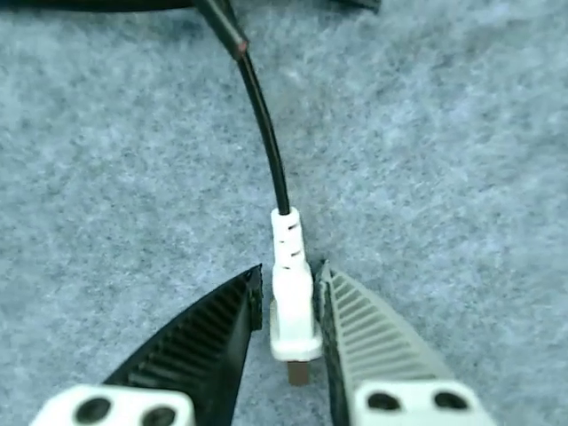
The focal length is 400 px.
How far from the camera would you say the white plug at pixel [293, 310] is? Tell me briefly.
Close to 4.3 in.
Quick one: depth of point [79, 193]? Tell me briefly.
Roughly 4.5 in.
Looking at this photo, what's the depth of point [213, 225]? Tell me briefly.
Depth: 4.6 in.
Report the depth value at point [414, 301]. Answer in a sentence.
That's 4.9 in.
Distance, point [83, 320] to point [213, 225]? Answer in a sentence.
I'd say 2.3 in.
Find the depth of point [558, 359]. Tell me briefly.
Looks like 5.1 in.
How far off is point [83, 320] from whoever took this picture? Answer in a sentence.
It's about 5.2 in away.
